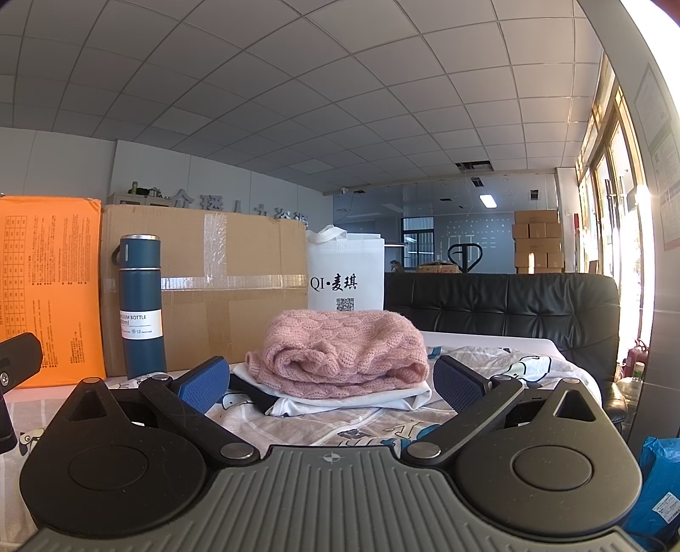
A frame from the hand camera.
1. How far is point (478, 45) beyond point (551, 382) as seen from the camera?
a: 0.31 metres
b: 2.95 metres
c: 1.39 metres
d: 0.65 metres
c
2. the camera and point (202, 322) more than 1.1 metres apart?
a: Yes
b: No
b
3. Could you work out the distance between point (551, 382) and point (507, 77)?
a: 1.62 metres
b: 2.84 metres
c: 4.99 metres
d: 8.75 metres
b
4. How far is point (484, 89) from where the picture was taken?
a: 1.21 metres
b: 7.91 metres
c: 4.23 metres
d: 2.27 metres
d
